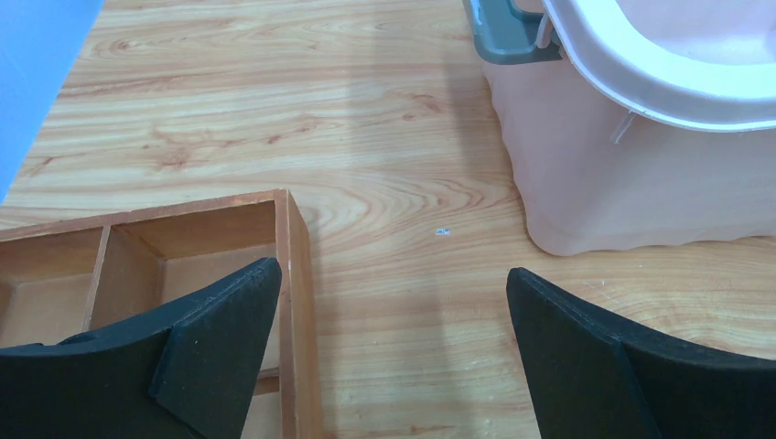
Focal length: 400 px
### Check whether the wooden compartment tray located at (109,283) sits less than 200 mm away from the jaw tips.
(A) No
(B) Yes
B

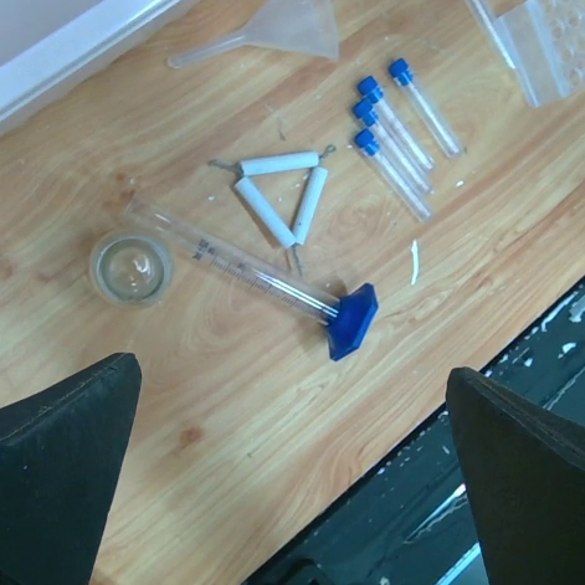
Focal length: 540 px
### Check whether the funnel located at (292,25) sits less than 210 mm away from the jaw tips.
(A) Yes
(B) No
B

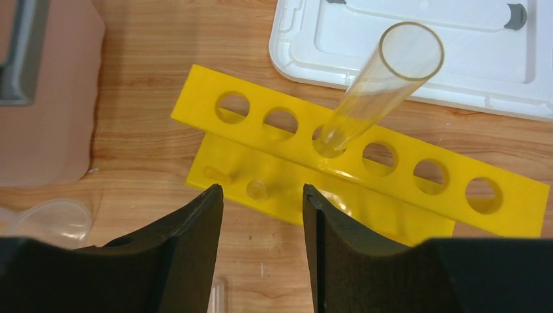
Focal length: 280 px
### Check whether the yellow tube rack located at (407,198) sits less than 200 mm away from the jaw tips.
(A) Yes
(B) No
A

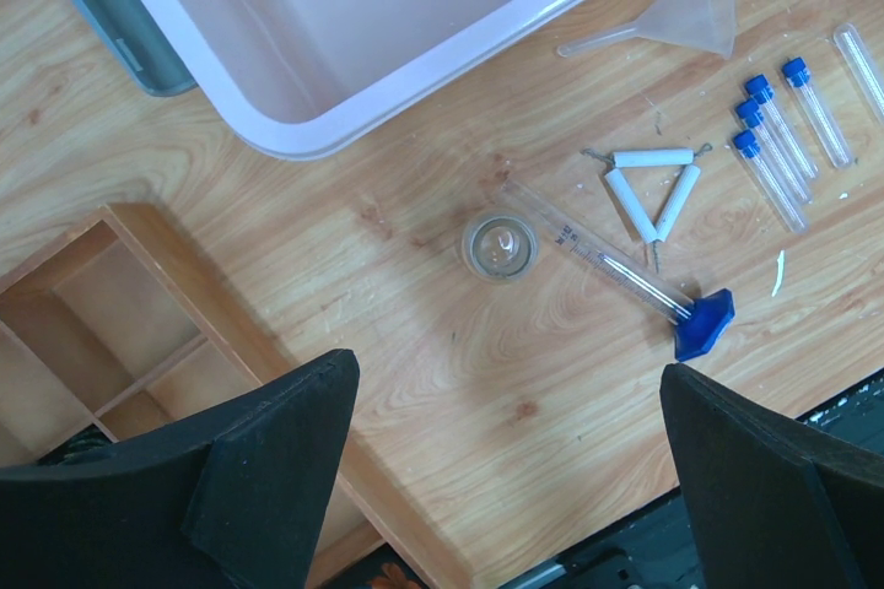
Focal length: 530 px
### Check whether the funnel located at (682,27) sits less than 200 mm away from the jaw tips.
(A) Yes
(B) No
B

